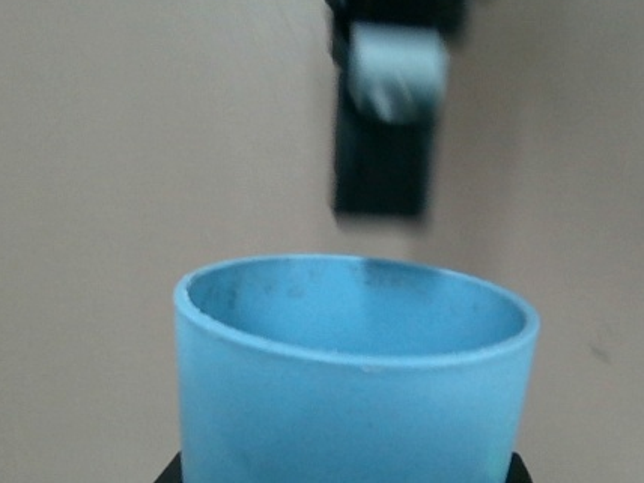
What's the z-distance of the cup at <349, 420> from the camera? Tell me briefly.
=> Maybe 0.093 m.
